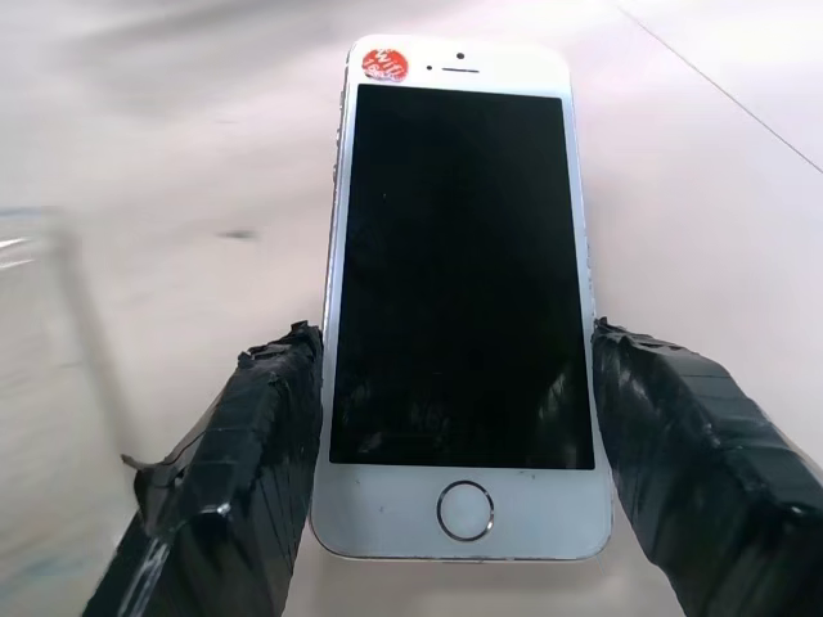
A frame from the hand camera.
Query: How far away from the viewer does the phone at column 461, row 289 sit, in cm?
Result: Around 10.6 centimetres.
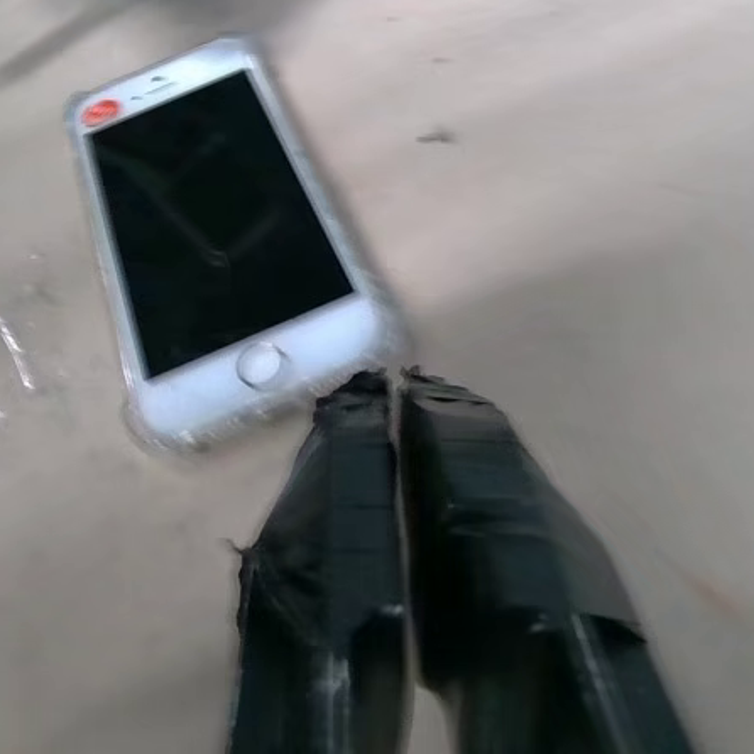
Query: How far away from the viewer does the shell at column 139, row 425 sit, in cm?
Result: Around 14.7 centimetres.
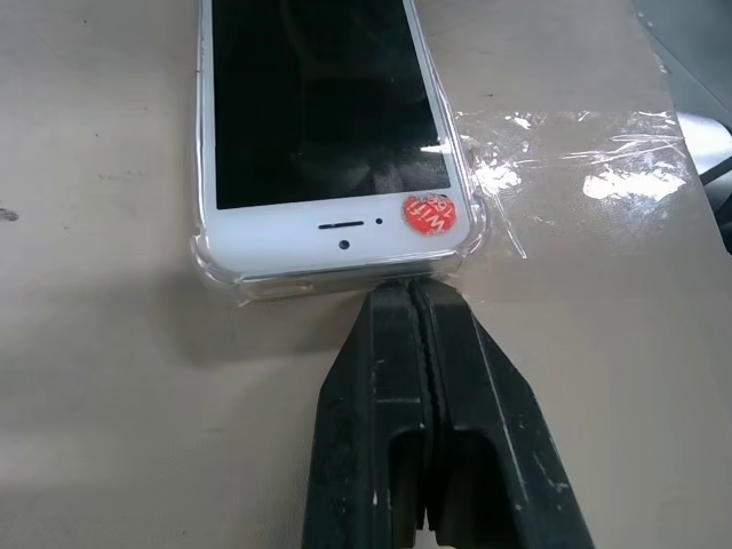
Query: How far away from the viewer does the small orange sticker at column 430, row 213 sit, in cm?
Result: Around 9.5 centimetres.
